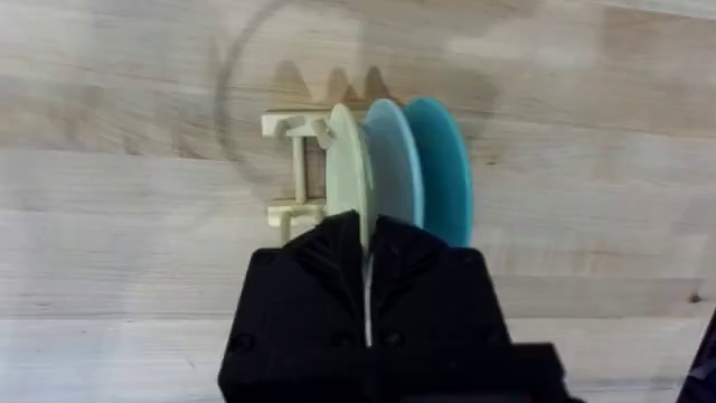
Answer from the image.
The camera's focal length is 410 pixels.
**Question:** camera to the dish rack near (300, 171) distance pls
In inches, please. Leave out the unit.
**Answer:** 11.8

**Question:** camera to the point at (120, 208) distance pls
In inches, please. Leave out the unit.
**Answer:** 11.7

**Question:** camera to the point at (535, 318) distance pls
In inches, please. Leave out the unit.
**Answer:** 15.3

